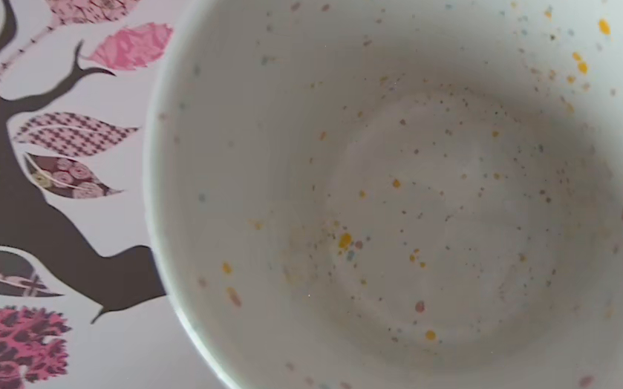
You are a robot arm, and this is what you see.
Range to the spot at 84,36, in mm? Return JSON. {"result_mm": 505}
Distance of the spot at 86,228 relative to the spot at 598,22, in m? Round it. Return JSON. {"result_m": 0.54}
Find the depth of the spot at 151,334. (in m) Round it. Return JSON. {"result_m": 0.59}
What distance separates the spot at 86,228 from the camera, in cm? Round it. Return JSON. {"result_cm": 54}
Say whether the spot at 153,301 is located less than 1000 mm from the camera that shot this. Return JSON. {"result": true}
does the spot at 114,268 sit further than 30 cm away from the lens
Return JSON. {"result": true}
